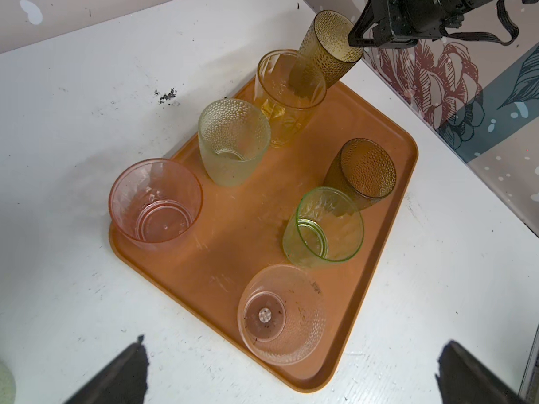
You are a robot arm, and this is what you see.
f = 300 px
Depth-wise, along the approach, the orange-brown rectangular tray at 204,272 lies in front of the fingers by 7.2 inches.
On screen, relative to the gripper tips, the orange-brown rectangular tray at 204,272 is higher.
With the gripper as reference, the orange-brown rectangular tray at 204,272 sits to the left.
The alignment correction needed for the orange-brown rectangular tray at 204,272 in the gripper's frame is 3.6 inches to the left and 5.1 inches down.
